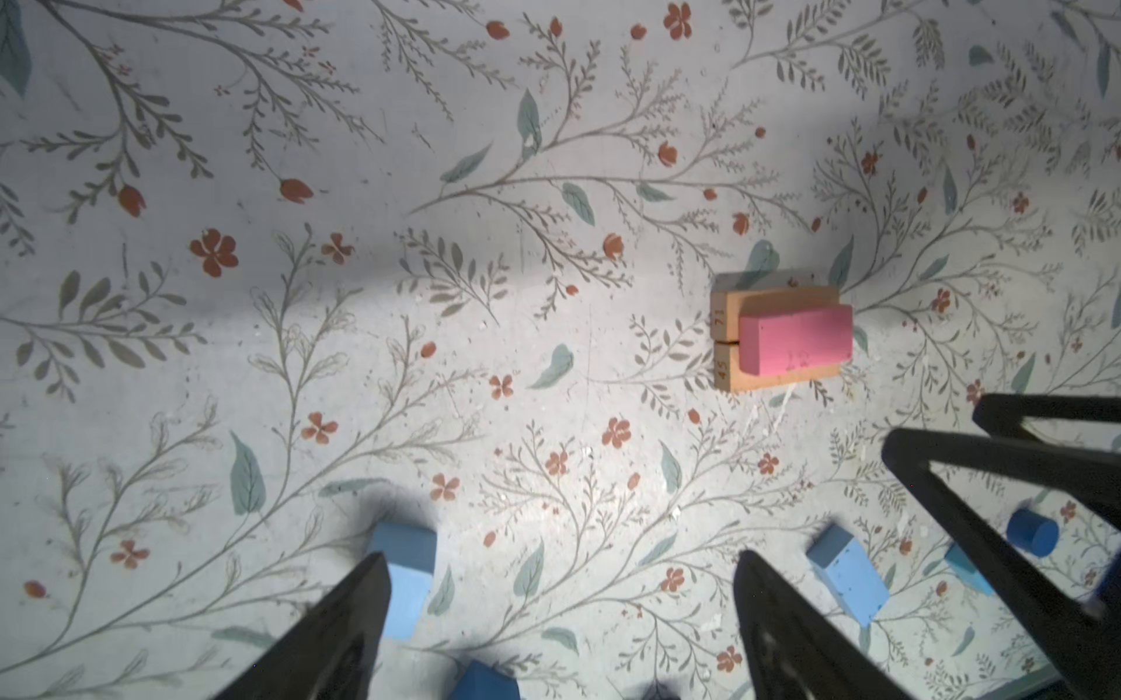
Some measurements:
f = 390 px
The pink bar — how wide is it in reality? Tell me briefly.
It's about 1.1 inches across.
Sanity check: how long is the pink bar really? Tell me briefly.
Best guess, 2.5 inches.
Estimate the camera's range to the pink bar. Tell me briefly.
Maybe 8.0 inches.
